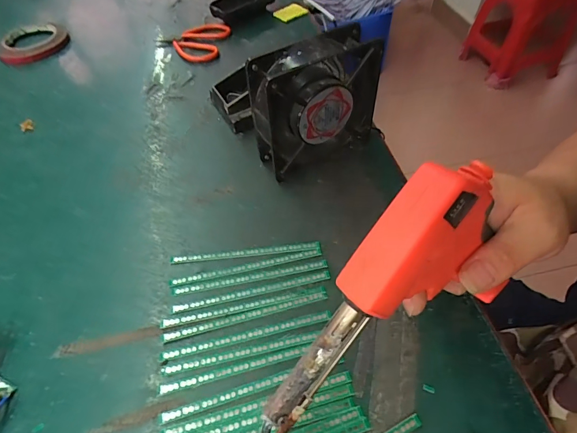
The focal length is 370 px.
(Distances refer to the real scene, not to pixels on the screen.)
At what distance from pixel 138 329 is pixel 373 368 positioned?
0.607 ft

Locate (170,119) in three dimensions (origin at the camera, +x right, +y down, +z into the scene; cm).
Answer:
(-14.7, -12.1, 45.5)

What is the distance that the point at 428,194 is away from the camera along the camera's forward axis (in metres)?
0.175

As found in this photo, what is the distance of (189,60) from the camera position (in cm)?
54.6

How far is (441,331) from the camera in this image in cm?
28.2

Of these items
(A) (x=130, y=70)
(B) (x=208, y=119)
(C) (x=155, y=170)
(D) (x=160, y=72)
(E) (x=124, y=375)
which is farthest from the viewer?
(A) (x=130, y=70)

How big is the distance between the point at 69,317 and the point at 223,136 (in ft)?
0.805

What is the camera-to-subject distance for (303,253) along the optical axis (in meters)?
0.328

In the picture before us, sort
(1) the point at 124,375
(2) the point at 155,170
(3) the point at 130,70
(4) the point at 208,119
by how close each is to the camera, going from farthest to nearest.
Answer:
(3) the point at 130,70
(4) the point at 208,119
(2) the point at 155,170
(1) the point at 124,375

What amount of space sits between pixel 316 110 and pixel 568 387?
0.278m

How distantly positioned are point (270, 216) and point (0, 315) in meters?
0.245

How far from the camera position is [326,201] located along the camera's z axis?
1.205 feet

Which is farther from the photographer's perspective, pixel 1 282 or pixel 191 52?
pixel 191 52

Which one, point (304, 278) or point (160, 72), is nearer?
point (304, 278)

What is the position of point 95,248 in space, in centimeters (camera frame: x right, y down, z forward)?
(-18.3, 3.0, 34.6)

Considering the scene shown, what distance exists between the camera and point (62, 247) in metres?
0.349

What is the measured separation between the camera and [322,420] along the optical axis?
0.247 metres

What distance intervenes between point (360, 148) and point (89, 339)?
320 millimetres

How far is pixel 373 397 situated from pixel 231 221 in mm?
197

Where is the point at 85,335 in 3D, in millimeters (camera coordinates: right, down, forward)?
(-163, 96, 293)

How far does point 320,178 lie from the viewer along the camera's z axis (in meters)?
0.387

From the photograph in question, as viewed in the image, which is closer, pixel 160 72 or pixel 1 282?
pixel 1 282

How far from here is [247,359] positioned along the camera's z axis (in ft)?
0.898
